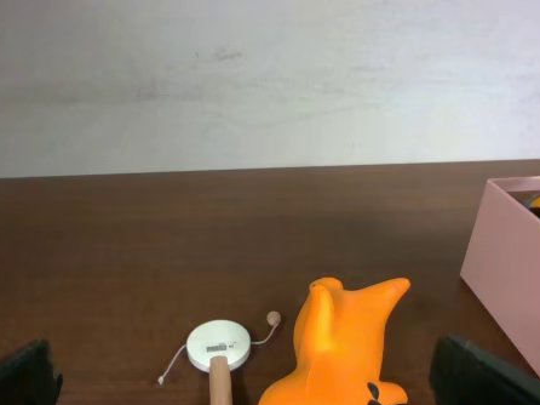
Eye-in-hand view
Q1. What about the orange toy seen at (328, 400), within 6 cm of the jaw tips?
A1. No.

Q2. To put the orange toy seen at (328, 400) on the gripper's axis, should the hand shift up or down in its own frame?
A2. Down.

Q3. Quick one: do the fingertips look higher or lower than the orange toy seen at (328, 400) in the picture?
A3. Higher.

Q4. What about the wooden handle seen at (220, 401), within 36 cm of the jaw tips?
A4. Yes.

